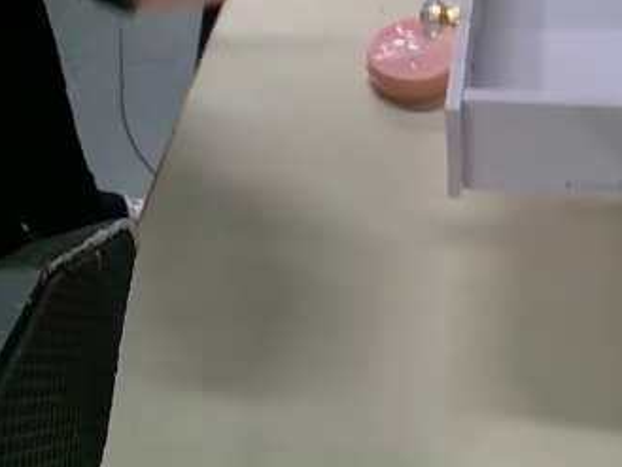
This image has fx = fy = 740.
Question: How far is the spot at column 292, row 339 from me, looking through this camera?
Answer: 31 cm.

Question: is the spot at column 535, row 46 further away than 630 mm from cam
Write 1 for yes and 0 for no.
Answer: 0

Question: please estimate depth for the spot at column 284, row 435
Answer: 29 cm.

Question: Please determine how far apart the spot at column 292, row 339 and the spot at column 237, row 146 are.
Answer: 12 cm.

